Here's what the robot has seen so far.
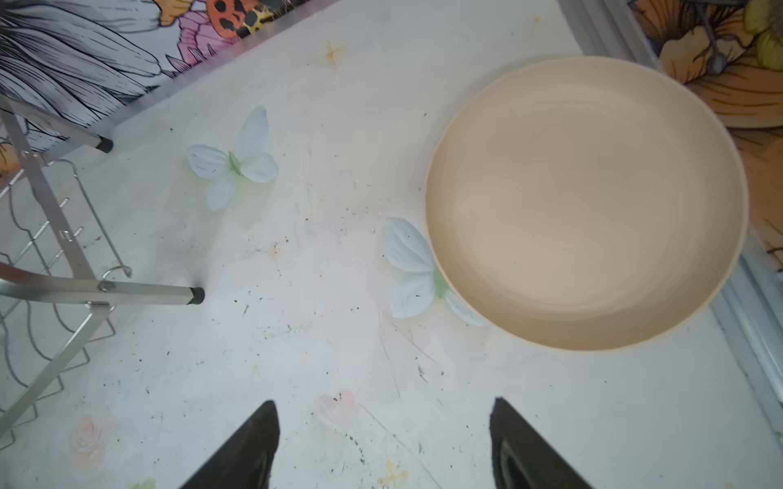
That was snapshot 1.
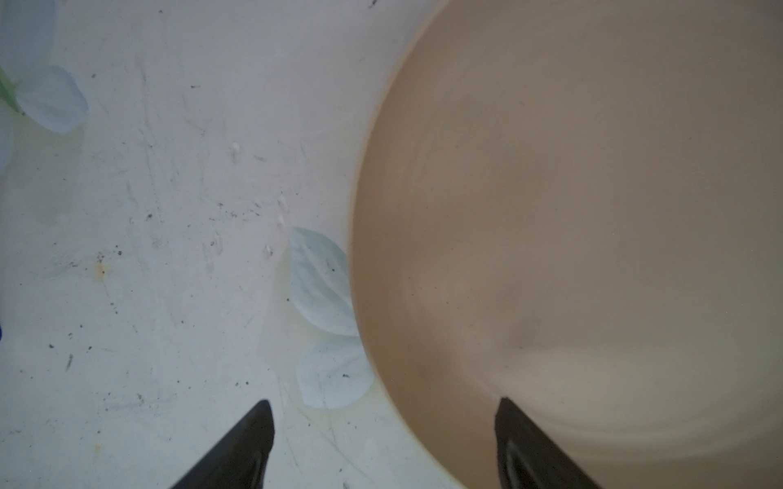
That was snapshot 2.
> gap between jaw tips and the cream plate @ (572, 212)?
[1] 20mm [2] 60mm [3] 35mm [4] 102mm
4
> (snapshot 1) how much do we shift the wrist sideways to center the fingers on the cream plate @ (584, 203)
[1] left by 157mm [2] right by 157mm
2
